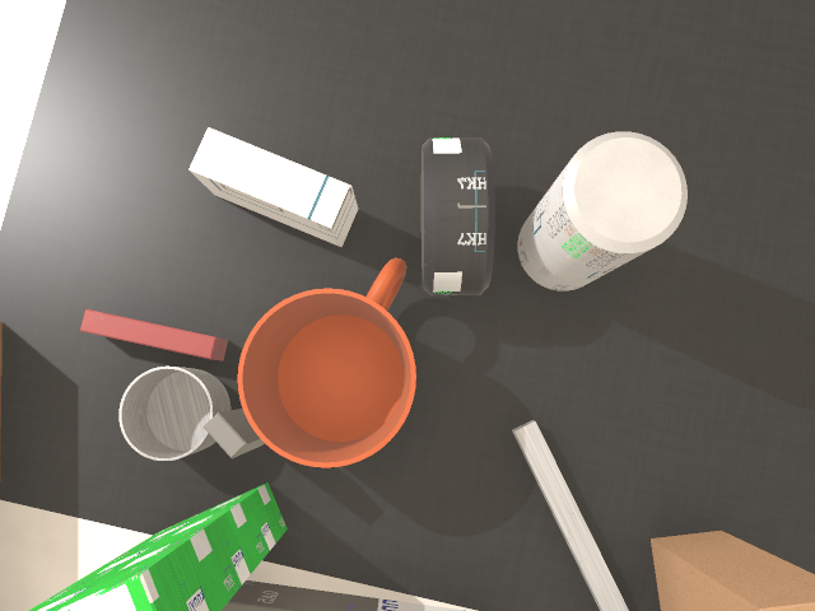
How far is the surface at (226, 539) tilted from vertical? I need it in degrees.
0
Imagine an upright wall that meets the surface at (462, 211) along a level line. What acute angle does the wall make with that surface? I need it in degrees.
81
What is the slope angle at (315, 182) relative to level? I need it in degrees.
0
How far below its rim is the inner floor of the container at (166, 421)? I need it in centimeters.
3.7
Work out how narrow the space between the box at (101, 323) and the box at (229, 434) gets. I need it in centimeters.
3.2
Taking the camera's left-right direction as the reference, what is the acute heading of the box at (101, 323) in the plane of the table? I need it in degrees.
12
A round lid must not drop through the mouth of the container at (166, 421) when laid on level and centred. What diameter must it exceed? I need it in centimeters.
4.7
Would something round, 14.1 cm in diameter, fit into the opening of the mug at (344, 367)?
no
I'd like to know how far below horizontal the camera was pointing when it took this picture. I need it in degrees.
84
